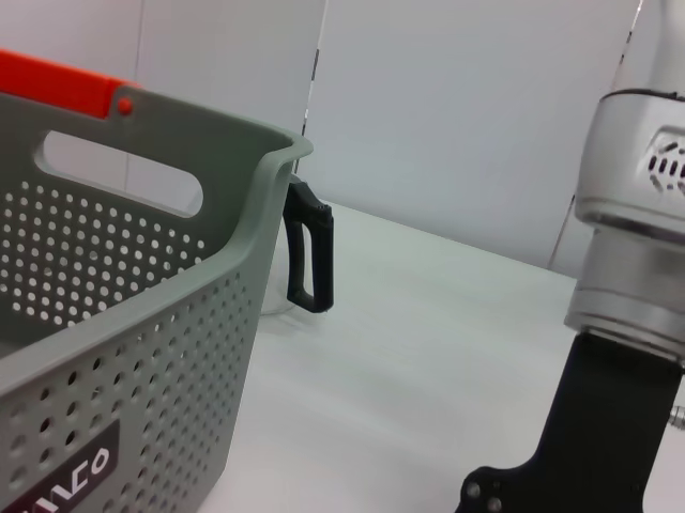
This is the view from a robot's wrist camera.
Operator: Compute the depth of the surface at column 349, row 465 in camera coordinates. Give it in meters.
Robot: 0.403 metres
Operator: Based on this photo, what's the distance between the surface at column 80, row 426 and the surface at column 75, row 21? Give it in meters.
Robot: 0.411 metres
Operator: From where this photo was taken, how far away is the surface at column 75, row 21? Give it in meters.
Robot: 0.511 metres
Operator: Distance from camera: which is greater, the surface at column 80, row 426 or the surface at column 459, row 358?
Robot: The surface at column 459, row 358
